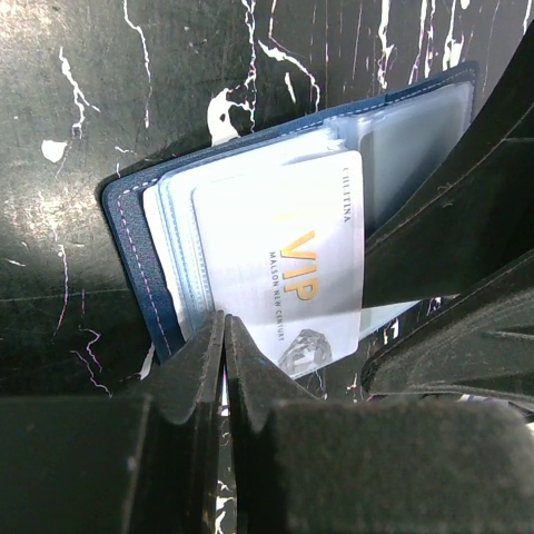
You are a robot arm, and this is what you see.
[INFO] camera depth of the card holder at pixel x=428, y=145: 6 in
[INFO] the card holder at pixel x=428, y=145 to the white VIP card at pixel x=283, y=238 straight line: 3 in
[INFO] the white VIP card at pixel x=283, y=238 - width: 2 in
